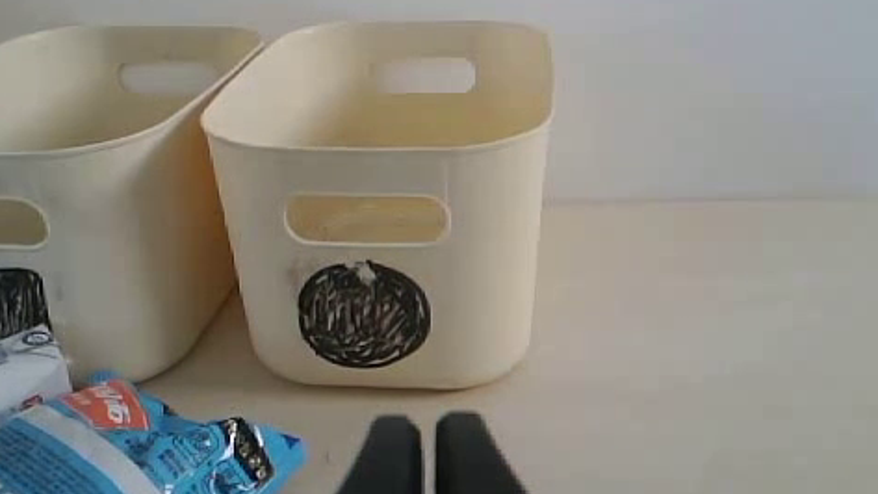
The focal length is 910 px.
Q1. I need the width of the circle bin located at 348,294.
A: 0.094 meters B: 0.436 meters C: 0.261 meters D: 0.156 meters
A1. D

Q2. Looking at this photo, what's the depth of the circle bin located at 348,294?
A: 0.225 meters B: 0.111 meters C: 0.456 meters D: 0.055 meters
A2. C

